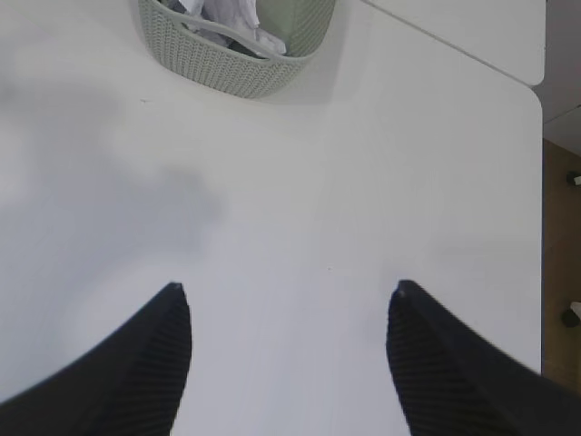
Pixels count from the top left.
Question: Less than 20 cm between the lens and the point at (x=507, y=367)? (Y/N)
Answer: Y

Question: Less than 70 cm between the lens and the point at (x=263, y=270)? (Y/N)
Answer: Y

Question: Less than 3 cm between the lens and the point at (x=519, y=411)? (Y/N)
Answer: N

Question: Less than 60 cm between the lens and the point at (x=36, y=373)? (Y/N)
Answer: Y

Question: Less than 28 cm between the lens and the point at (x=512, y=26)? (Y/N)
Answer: N

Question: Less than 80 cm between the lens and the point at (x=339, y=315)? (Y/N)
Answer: Y

